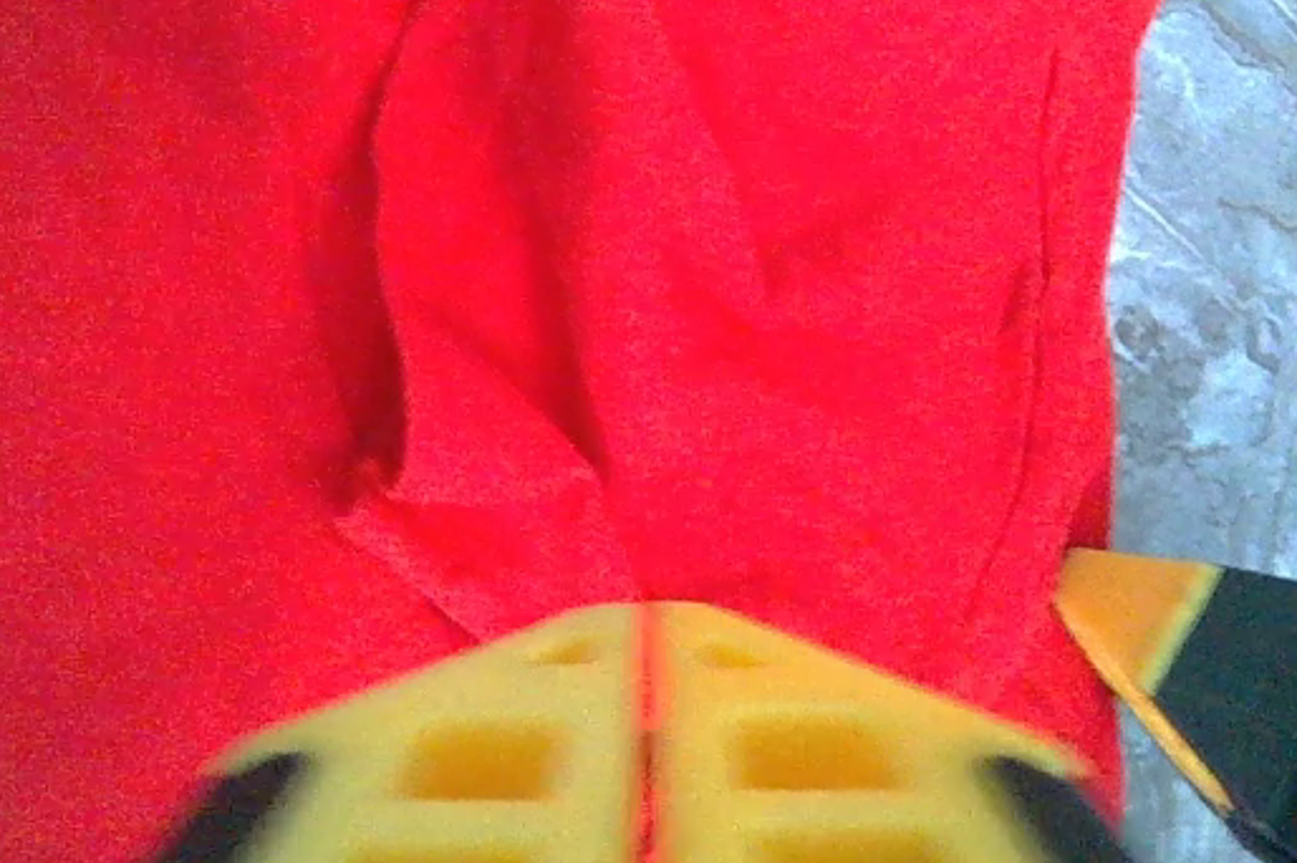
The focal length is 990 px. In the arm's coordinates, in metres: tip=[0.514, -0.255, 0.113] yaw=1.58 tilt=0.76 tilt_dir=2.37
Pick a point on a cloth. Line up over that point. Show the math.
Cloth: pixel (460, 160)
Where the gripper would land: (372, 531)
Gap right in the picture: about 0.015 m
Gap up in the picture: about 0.063 m
Picture right, in the arm's axes = (cos(yaw), sin(yaw)) = (cos(1.58), sin(1.58)) = (-0.009, 1.000)
Picture up, in the arm's axes = (-sin(yaw), cos(yaw)) = (-1.000, -0.009)
Move = gap right * picture right + gap up * picture up = 0.015 * (-0.009, 1.000) + 0.063 * (-1.000, -0.009) = (-0.063, 0.014) m
Target = tip + move = (0.514, -0.255) + (-0.063, 0.014) = (0.451, -0.241) m
Length of the move = sqrt((-0.063)^2 + 0.014^2) = 0.065 m
Lined up before moving (within 0.02 m)? 0.065 >= 0.02, so no
